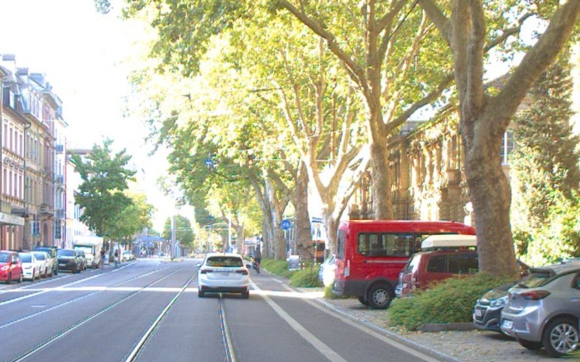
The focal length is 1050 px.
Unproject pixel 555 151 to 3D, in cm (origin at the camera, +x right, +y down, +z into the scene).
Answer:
(1039, -107, 4204)

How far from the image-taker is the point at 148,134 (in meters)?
66.8

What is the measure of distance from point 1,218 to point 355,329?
174 feet

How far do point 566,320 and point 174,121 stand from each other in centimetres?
5293

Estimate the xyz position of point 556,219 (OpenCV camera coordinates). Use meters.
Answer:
(9.52, 1.34, 38.35)

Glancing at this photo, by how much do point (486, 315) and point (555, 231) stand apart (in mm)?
18928

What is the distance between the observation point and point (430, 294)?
76.8 feet

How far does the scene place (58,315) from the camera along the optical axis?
2458 centimetres

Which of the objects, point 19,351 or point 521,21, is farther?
point 521,21

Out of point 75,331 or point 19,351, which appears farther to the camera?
point 75,331

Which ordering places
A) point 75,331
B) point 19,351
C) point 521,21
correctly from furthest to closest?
point 521,21, point 75,331, point 19,351

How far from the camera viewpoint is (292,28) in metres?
40.0

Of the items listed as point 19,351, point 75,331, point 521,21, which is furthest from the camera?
point 521,21

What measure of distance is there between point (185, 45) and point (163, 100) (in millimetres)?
32566

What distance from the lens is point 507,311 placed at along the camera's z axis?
17644 mm

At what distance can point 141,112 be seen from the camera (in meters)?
65.5

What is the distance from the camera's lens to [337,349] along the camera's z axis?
56.7ft

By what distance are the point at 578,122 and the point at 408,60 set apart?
8557 mm

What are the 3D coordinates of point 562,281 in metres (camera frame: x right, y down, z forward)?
(4.32, 1.54, 16.93)

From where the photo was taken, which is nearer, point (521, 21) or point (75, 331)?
point (75, 331)

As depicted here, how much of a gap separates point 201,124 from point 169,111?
139 inches

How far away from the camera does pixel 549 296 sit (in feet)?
55.1

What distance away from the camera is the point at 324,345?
1793 centimetres
